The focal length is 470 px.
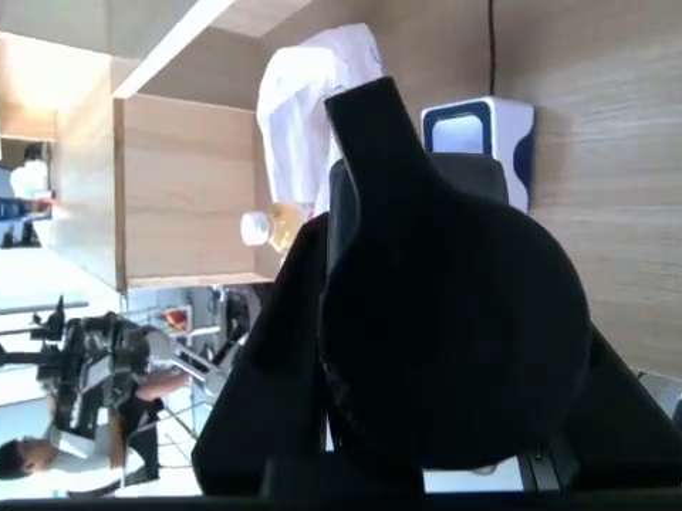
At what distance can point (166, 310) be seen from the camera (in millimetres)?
3261

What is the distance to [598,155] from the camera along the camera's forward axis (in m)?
0.389

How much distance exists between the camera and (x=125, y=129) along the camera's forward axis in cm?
80.5

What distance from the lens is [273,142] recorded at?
25.92 inches

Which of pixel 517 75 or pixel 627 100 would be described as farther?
pixel 517 75

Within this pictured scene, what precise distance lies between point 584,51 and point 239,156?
26.21 inches

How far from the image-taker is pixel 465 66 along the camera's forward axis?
514 millimetres

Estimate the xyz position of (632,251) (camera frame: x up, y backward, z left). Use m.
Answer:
(0.003, -0.366, -0.238)

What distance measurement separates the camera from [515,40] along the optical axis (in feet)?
1.504

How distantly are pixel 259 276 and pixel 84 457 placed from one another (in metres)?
2.359

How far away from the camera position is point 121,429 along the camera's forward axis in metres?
2.750

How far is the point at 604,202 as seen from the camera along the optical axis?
385 mm

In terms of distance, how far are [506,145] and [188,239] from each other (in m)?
0.648

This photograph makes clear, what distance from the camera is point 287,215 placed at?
572 mm

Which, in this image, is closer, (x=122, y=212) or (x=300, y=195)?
(x=300, y=195)

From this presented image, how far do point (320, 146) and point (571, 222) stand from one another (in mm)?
372

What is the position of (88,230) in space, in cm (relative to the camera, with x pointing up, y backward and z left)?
(5.2, -99.6, 52.6)

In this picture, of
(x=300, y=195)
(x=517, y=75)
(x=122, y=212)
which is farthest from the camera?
(x=122, y=212)

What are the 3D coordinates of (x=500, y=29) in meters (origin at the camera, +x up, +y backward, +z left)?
(0.236, -0.473, -0.166)

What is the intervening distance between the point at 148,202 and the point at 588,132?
0.713 meters

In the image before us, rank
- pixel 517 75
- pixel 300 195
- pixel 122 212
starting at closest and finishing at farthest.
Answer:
1. pixel 517 75
2. pixel 300 195
3. pixel 122 212

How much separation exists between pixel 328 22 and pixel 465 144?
0.456 m

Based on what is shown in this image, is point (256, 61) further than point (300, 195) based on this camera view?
Yes
